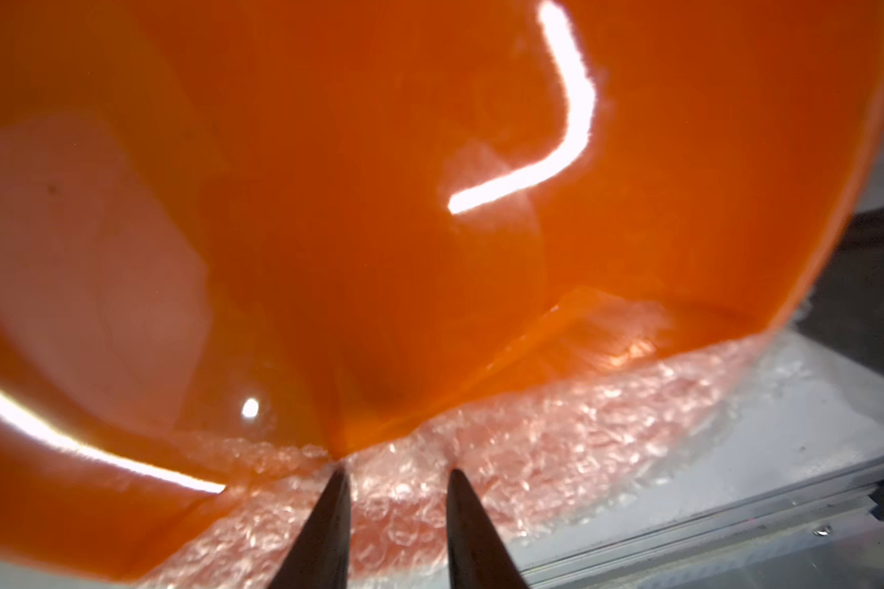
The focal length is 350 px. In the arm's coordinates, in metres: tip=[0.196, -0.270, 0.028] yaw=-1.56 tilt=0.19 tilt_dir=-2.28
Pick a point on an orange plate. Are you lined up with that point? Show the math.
Orange plate: pixel (290, 201)
Where the gripper would land: (398, 438)
Gap right in the image ≈ -0.018 m
Gap up in the image ≈ 0.074 m
Image right, in the arm's axes = (cos(yaw), sin(yaw)) = (cos(-1.56), sin(-1.56)) = (0.011, -1.000)
Image up, in the arm's axes = (-sin(yaw), cos(yaw)) = (1.000, 0.011)
Move = gap right · image right + gap up · image up = -0.018 · (0.011, -1.000) + 0.074 · (1.000, 0.011) = (0.074, 0.019) m
Goal = tip + move = (0.196, -0.270) + (0.074, 0.019) = (0.270, -0.251) m
Distance to move = √(0.074² + 0.019²) = 0.076 m
Lined up (within 0.02 m)? 0.076 ≥ 0.02, so no
